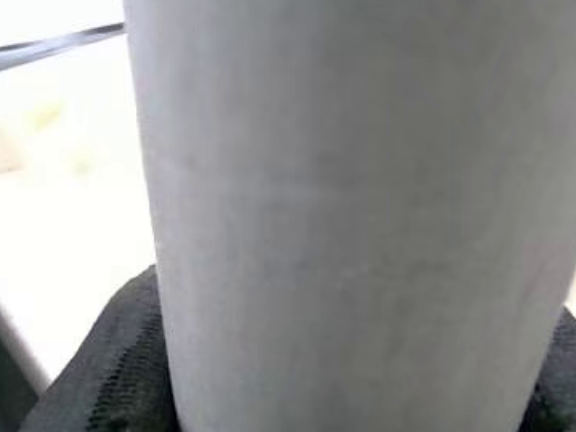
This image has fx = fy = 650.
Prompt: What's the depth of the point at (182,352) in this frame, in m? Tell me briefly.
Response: The point at (182,352) lies at roughly 0.058 m from the camera.

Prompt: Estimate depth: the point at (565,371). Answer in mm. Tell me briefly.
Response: The z-distance from the camera to the point at (565,371) is 66 mm.

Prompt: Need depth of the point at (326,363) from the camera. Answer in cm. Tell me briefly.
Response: From the lens, the point at (326,363) is about 5.1 cm away.

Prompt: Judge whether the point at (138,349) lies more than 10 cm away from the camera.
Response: No.

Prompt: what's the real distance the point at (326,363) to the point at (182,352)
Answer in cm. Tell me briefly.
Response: The distance of the point at (326,363) from the point at (182,352) is about 1.4 cm.

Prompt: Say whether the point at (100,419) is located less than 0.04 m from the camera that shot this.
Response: No.

